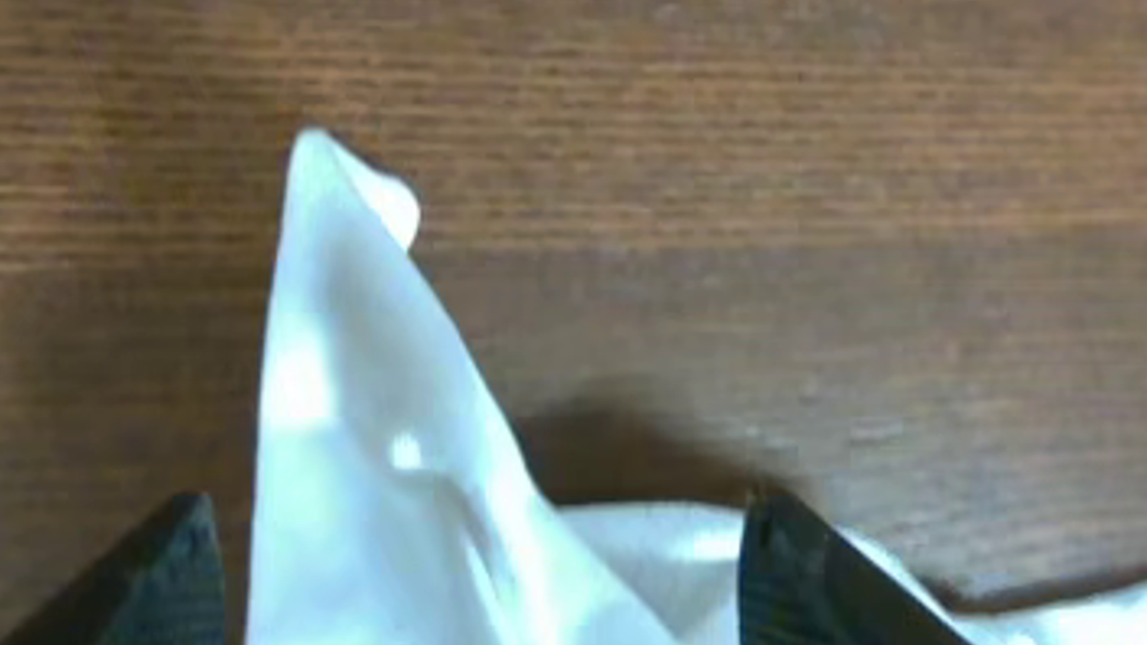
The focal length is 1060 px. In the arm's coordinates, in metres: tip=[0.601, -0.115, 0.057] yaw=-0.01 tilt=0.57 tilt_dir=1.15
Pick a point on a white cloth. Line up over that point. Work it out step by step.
White cloth: pixel (480, 623)
Going straight down, the gripper lands at: (388, 437)
Error right in the picture ≈ 0.013 m
Error up in the picture ≈ -0.026 m
Picture right, in the arm's axes = (cos(yaw), sin(yaw)) = (cos(-0.01), sin(-0.01)) = (1.000, -0.010)
Picture up, in the arm's axes = (-sin(yaw), cos(yaw)) = (0.010, 1.000)
Move = error right × picture right + error up × picture up = 0.013 × (1.000, -0.010) + (-0.026) × (0.010, 1.000) = (0.013, -0.026) m
New position = tip + move = (0.601, -0.115) + (0.013, -0.026) = (0.614, -0.141) m
Distance to move = √(0.013² + (-0.026)²) = 0.029 m
Lined up already (within 0.02 m)? 0.029 ≥ 0.02, so no
